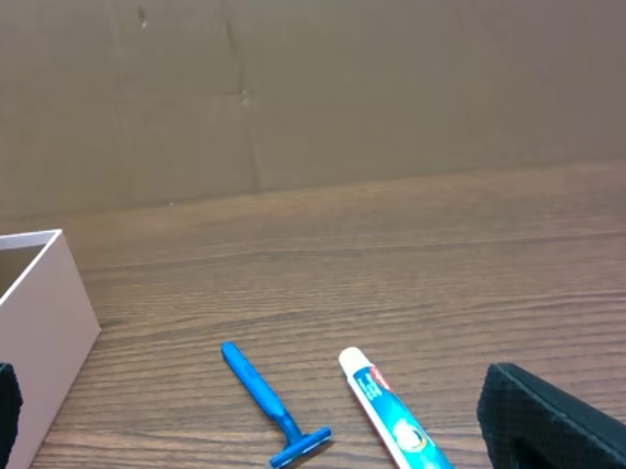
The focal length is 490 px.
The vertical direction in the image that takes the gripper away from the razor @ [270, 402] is up.
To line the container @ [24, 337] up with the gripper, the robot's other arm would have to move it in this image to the right.
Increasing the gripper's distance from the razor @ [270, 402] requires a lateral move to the left.
